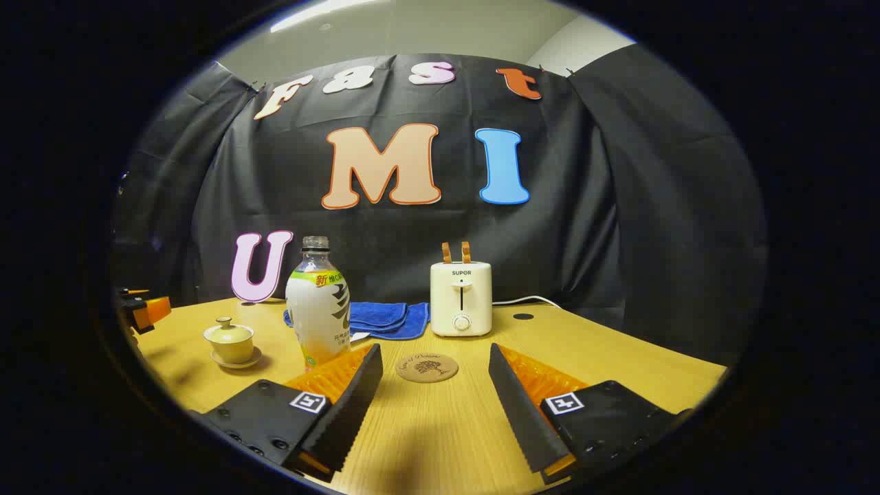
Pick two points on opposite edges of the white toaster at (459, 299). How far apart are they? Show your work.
Physical span ~ 12.0 cm
Opposite edges: (430, 299), (491, 299)
Span in the image = 491 - 430 = 61 px
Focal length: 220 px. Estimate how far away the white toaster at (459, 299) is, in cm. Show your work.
Distance from the camera = focal length * physical span / span in the image = 220 * 12.0 / 61 = 43.3 cm
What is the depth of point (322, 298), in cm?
16.1
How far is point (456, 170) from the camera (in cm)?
61.7
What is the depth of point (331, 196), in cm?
58.3
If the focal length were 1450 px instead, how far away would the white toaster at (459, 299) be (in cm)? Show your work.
Distance from the camera = focal length * physical span / span in the image = 1450 * 12.0 / 61 = 285.2 cm
